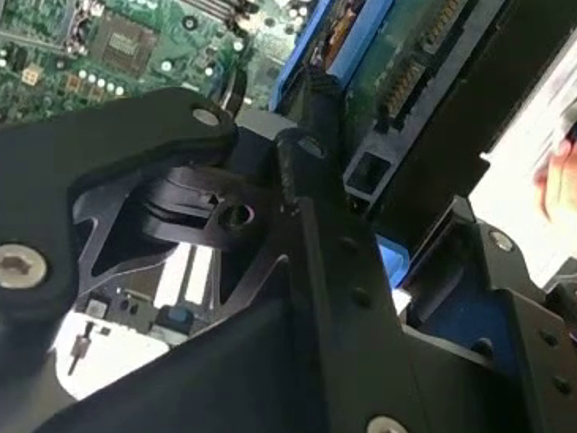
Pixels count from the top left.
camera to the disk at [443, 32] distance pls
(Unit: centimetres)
approx. 11.1cm

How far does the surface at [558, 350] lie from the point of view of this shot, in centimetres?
approx. 9.2cm

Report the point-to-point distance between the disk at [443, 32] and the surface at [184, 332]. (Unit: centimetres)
approx. 36.4cm

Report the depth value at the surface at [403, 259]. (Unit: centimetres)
approx. 13.2cm

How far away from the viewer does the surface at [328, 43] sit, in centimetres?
approx. 17.4cm

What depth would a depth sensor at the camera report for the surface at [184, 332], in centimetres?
approx. 44.3cm

